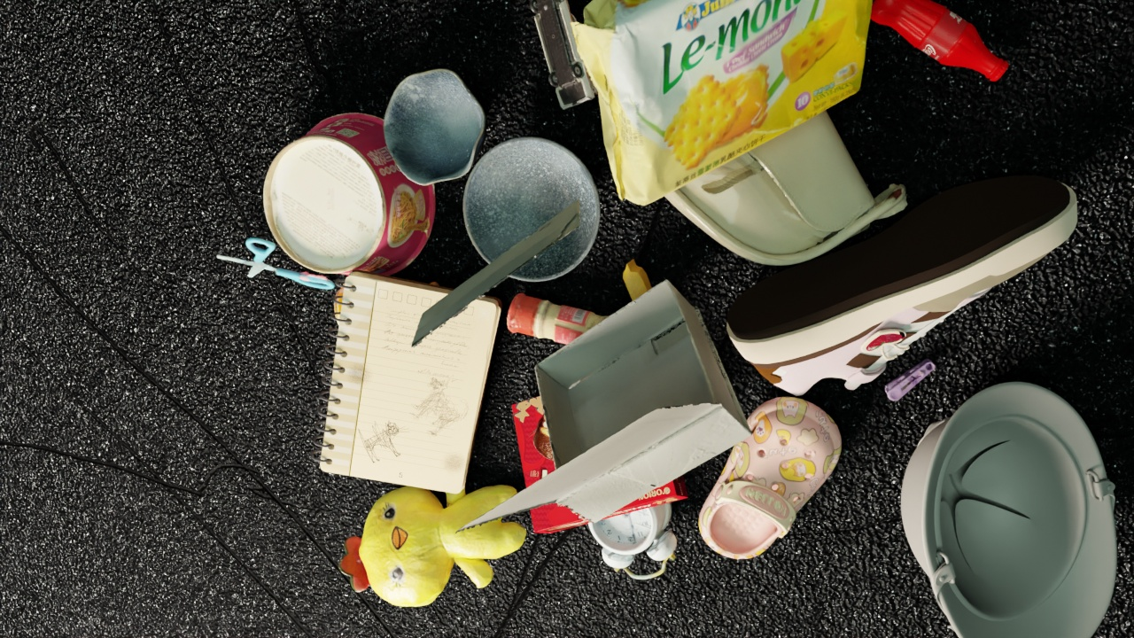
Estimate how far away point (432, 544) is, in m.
0.863
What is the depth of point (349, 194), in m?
0.801
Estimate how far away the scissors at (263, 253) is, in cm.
88.1
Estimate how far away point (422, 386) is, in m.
0.834
